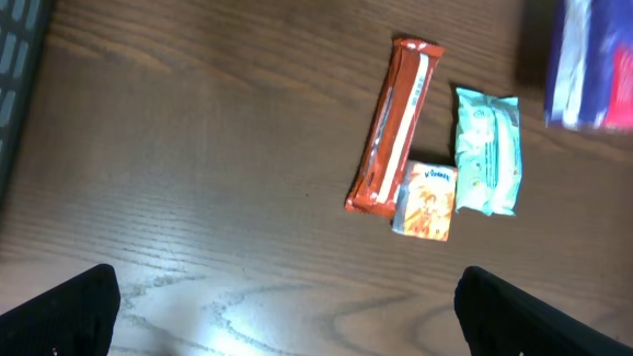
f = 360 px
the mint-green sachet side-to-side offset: Right 7.7 inches.
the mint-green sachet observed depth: 13.5 inches.
